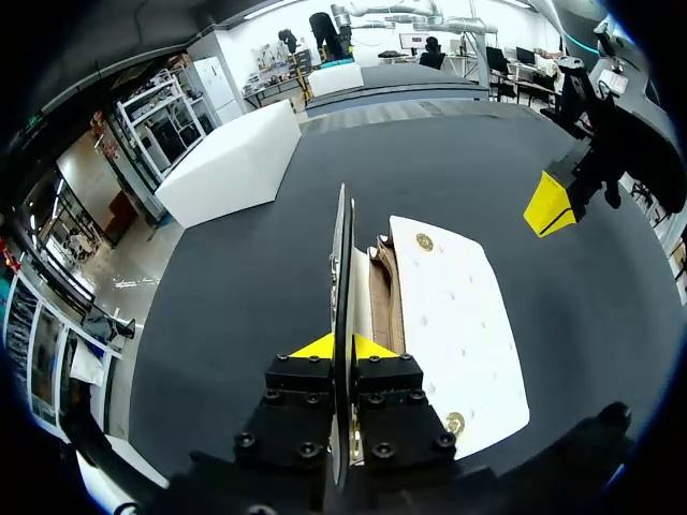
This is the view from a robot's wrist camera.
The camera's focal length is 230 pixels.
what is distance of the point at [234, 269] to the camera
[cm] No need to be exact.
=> 37 centimeters
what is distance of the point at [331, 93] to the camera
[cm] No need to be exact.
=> 113 centimeters
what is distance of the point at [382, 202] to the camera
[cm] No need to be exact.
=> 38 centimeters
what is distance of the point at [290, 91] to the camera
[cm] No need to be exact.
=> 421 centimeters
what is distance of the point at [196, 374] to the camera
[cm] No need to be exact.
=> 26 centimeters
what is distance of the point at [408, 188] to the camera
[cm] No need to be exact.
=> 39 centimeters
